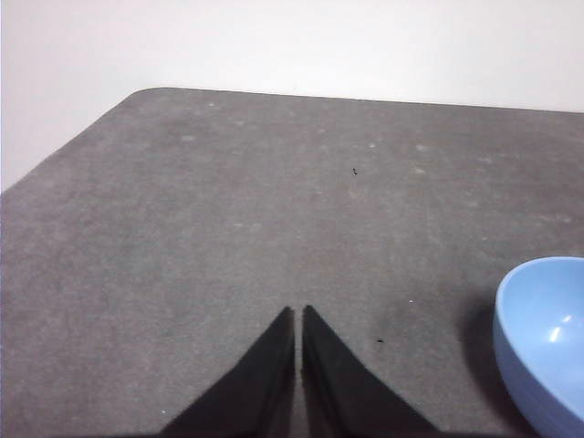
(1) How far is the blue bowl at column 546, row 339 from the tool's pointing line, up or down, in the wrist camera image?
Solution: down by 94mm
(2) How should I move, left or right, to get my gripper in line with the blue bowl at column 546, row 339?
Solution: right
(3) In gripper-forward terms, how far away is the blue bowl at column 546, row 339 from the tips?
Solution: approx. 117mm
